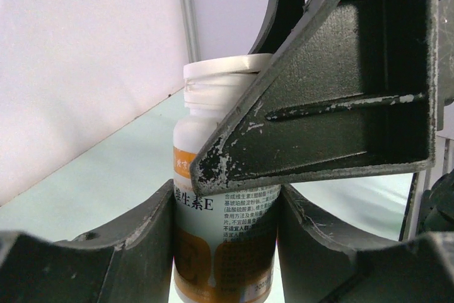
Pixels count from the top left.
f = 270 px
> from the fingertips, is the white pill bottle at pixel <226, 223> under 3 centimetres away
no
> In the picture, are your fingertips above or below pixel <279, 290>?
above
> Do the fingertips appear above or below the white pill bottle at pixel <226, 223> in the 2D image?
above
